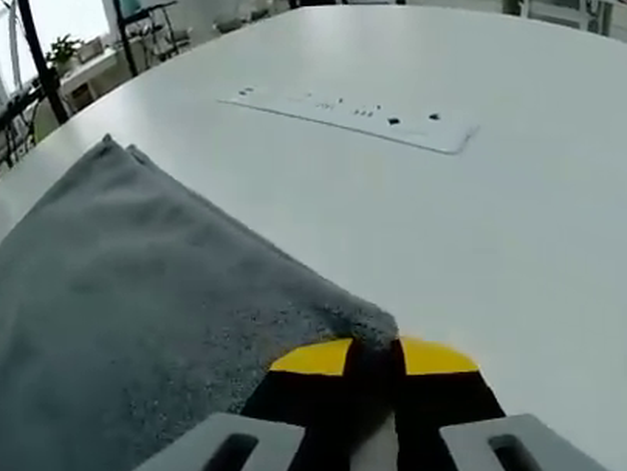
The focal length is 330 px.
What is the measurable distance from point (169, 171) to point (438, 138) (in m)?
0.229

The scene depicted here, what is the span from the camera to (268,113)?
0.308 meters

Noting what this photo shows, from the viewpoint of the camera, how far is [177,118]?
1.184 ft

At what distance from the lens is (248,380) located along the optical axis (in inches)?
5.00

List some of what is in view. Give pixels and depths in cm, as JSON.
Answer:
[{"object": "grey towel", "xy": [116, 313], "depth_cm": 16.5}, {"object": "long white power strip", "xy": [349, 115], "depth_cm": 27.3}]

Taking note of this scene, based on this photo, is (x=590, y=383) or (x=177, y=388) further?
(x=177, y=388)

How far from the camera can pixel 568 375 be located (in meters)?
0.097

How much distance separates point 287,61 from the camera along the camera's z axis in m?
0.432

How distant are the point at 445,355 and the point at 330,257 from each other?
0.087 metres

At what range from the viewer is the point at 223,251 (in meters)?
0.178

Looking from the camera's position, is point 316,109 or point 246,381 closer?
point 246,381

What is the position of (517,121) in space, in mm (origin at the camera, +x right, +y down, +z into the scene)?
(168, -92, 222)

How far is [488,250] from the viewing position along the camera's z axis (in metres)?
0.151

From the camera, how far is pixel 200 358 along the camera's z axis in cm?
13.8

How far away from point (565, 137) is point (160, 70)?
2.488ft

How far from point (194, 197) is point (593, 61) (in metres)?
0.549

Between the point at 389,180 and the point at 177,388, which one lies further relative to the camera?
the point at 389,180

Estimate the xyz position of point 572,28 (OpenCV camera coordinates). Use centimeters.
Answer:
(54.8, -44.0, 43.7)
